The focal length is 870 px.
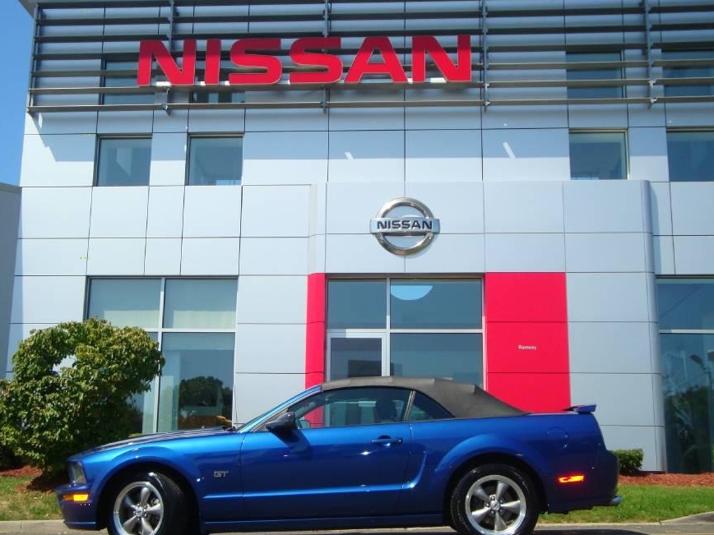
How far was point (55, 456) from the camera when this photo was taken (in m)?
12.6

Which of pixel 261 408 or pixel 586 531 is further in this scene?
pixel 261 408

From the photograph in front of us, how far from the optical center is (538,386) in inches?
605

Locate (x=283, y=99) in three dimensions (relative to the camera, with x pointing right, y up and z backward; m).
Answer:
(-1.46, 3.32, -17.34)

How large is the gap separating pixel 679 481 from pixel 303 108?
9.58 m

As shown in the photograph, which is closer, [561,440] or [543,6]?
[561,440]

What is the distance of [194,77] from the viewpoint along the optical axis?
17.2 meters

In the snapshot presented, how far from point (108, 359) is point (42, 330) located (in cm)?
134

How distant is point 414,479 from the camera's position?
24.1 ft

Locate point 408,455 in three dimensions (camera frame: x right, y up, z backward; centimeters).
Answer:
(44, -160, -739)

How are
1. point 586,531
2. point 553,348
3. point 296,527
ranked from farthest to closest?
point 553,348 → point 586,531 → point 296,527

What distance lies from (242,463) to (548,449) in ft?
8.57

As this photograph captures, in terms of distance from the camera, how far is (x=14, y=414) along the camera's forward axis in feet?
42.3

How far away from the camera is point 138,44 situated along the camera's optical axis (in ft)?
58.8

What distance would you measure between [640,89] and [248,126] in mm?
7655

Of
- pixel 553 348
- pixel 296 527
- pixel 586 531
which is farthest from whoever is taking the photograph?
pixel 553 348

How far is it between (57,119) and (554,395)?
11.1m

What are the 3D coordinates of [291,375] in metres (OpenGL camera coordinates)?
(-1.19, -1.96, -15.82)

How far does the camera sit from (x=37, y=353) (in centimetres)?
1296

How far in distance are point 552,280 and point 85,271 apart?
8761 millimetres

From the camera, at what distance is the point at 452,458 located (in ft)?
24.2

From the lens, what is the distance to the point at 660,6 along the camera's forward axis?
1731cm
